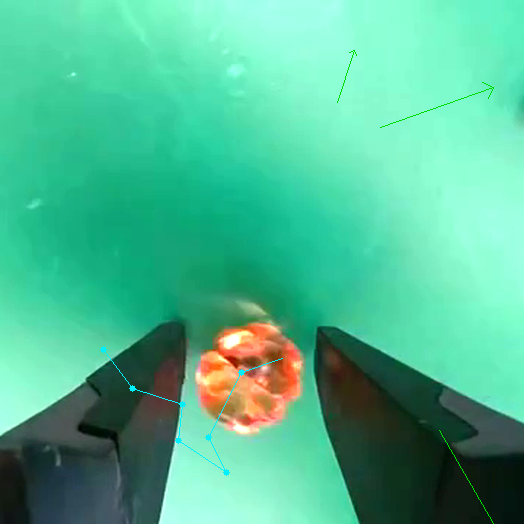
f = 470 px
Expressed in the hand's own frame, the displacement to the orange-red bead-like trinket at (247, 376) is 0.1 inches left, 0.1 inches down and 0.4 inches back.
